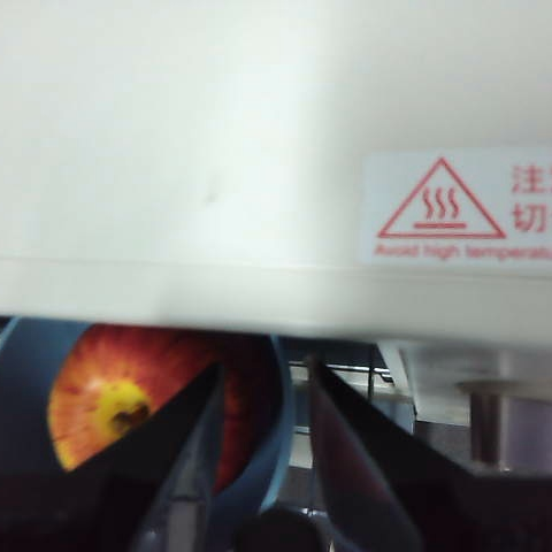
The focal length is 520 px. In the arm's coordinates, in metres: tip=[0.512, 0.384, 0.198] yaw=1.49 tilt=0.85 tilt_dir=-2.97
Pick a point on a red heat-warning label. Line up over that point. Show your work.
Red heat-warning label: at (498, 212)
Where the gripper would land: (269, 374)
Gap right in the picture ≈ 0.051 m
Gap up in the picture ≈ 0.010 m
Picture right, in the arm's axes = (cos(yaw), sin(yaw)) = (cos(1.49), sin(1.49)) = (0.081, 0.997)
Picture up, in the arm's axes = (-sin(yaw), cos(yaw)) = (-0.997, 0.081)
Move = gap right * picture right + gap up * picture up = 0.051 * (0.081, 0.997) + 0.010 * (-0.997, 0.081) = (-0.006, 0.052) m
Goal = tip + move = (0.512, 0.384) + (-0.006, 0.052) = (0.506, 0.436) m
Length of the move = sqrt((-0.006)^2 + 0.052^2) = 0.052 m
Lined up before the move (within 0.02 m)? 0.052 >= 0.02, so no
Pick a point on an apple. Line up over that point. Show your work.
Apple: at (142, 401)
Where the gripper would land: (269, 374)
Gap right in the picture ≈ -0.039 m
Gap up in the picture ≈ -0.004 m
Picture right, in the arm's axes = (cos(yaw), sin(yaw)) = (cos(1.49), sin(1.49)) = (0.081, 0.997)
Picture up, in the arm's axes = (-sin(yaw), cos(yaw)) = (-0.997, 0.081)
Move = gap right * picture right + gap up * picture up = -0.039 * (0.081, 0.997) + (-0.004) * (-0.997, 0.081) = (0.001, -0.039) m
Goal = tip + move = (0.512, 0.384) + (0.001, -0.039) = (0.513, 0.345) m
Length of the move = sqrt(0.001^2 + (-0.039)^2) = 0.039 m
Lined up before the move (within 0.02 m)? 0.039 >= 0.02, so no
